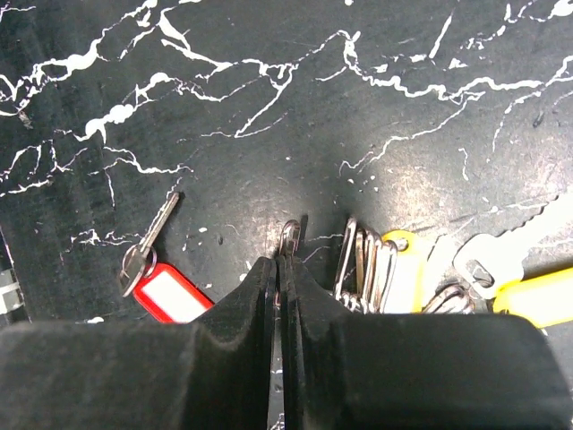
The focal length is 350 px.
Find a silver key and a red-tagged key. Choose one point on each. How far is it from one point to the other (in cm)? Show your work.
Silver key: at (134, 263), depth ≈ 16.7 cm
Red-tagged key: at (170, 297), depth ≈ 16.1 cm
Difference in the image plane ≈ 2.4 cm
Depth difference = 16.7 - 16.1 = 0.6 cm
Distance = √(difference in the image plane² + depth difference²) = √(2.4² + 0.6²) = 2.5 cm
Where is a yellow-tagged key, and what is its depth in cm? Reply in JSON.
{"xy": [542, 299], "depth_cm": 14.1}
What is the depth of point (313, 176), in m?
0.156
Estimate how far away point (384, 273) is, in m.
0.150
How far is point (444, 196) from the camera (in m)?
0.146
